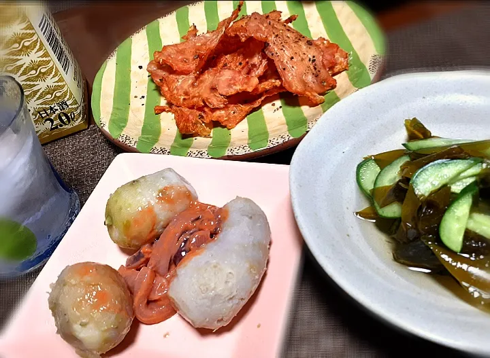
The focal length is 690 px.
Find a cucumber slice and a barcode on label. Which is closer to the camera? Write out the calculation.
Cucumber slice: pixel (439, 174), depth ~ 31.6 cm
Barcode on label: pixel (54, 43), depth ~ 41.3 cm
Comparison: 31.6 < 41.3
Closer: cucumber slice
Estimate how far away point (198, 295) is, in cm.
31.5
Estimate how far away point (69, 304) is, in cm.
31.6
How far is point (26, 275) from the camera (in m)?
0.38
